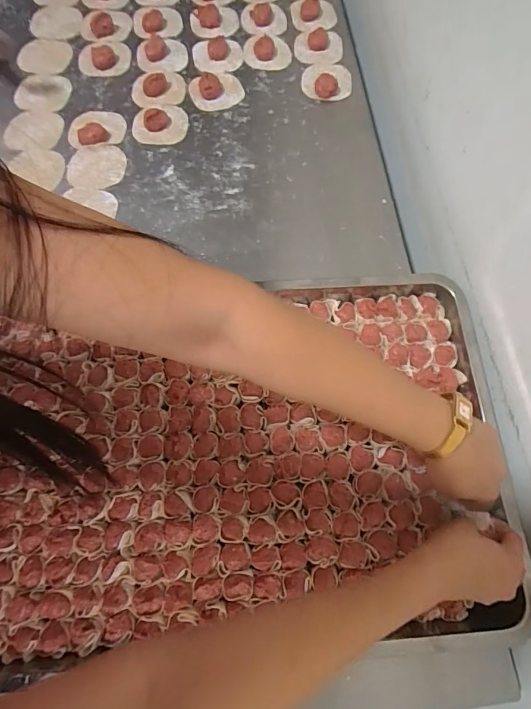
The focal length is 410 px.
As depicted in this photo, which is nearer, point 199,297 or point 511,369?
point 199,297

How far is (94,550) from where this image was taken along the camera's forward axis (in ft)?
1.368

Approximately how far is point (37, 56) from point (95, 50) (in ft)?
0.331

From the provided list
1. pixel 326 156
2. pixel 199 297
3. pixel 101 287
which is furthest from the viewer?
pixel 326 156

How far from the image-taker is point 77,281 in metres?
0.211

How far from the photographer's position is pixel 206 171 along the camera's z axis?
62.0cm

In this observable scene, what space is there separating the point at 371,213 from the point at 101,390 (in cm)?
43.9

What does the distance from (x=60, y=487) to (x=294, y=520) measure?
9.77 inches

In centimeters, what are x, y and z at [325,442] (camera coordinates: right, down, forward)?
(6.7, 9.8, 46.2)

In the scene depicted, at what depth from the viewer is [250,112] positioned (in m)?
0.666

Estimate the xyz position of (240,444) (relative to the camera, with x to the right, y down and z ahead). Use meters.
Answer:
(-0.028, 0.100, 0.456)

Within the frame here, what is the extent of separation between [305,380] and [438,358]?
26.3 centimetres

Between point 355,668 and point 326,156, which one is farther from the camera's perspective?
point 326,156

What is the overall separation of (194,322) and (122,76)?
2.083ft

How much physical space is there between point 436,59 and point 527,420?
0.470 m

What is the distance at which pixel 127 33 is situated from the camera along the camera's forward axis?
0.713 meters

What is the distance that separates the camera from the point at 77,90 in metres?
0.668

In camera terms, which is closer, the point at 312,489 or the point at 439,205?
the point at 312,489

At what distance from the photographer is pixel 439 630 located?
1.299 ft

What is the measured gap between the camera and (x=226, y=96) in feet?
2.217

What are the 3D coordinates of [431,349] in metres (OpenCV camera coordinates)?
(0.199, -0.006, 0.495)

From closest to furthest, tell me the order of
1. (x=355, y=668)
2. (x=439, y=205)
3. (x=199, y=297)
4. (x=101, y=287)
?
(x=101, y=287) → (x=199, y=297) → (x=355, y=668) → (x=439, y=205)

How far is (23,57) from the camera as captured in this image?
0.692m
